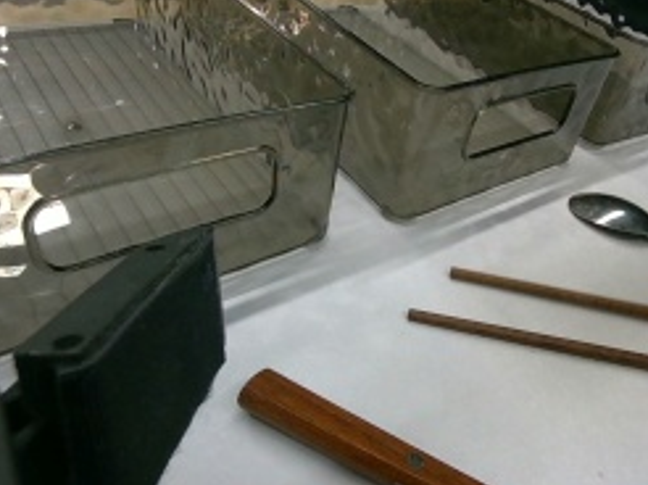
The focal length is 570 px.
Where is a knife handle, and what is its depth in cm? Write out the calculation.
Pixel: (283, 404)
Opposite edges: (370, 477), (392, 435)
Size in the image = sqrt((392 - 370)**2 + (477 - 435)**2) = 47 px
Physical size ~ 1.4 cm
Depth = focal length * physical size / size in the image = 570 * 1.4 / 47 = 17.0 cm
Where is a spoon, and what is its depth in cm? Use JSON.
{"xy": [607, 212], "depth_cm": 33.0}
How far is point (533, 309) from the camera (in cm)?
26.2
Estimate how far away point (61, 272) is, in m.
0.18
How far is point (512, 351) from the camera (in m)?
0.24
